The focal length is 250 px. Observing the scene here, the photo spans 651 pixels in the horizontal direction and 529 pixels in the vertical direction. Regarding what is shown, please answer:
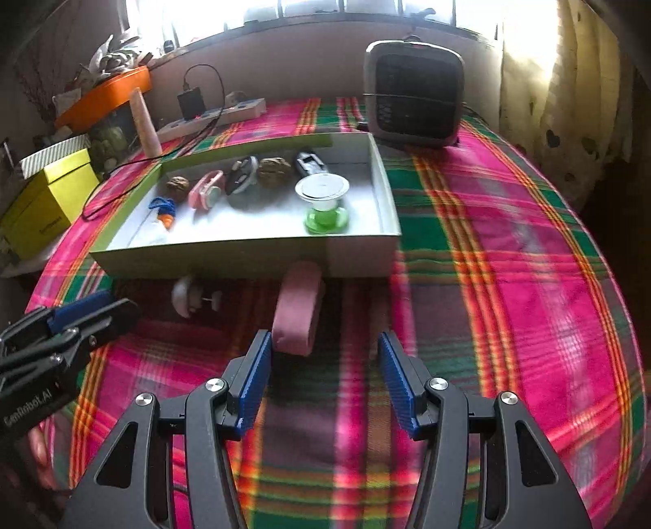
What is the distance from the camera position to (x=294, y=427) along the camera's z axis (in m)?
0.103

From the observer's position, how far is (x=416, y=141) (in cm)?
25.9

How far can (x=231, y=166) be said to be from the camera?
239 mm

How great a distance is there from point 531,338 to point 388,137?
0.859 feet

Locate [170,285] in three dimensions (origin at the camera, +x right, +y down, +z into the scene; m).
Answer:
(-0.114, 0.010, 0.162)

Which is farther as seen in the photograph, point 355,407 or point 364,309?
point 364,309

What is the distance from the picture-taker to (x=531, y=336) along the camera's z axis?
4.51 inches

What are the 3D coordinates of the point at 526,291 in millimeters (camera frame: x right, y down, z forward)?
(144, 13, 134)

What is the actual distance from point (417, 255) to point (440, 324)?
0.051 meters

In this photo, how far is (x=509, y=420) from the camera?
5.0 cm

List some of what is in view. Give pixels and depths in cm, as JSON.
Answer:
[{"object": "white knob", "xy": [188, 299], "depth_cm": 13.1}]

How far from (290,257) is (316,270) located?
0.65 inches

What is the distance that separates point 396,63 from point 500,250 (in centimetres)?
22.0

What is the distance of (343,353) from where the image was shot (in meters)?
0.126

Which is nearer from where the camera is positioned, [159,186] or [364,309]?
[364,309]

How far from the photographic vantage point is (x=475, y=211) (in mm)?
187

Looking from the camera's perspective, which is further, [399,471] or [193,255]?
[193,255]

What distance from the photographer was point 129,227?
193mm
